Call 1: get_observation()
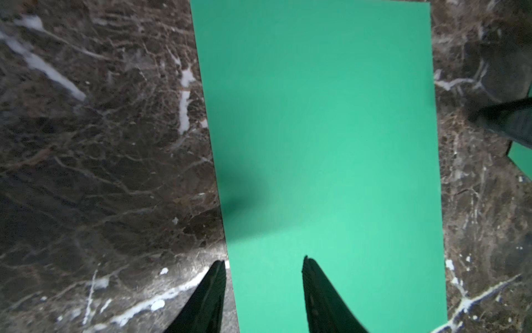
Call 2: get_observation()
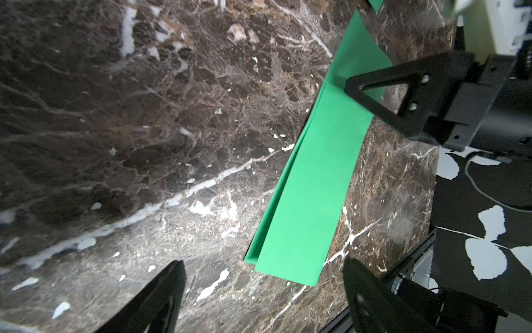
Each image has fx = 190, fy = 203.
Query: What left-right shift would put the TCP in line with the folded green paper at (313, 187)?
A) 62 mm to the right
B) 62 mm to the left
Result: A
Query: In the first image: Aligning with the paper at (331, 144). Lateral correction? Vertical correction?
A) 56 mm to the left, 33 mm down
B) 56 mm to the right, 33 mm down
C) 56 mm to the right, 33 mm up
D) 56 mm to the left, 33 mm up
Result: C
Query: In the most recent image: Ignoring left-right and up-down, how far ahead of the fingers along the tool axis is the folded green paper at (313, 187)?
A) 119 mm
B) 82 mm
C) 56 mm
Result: A
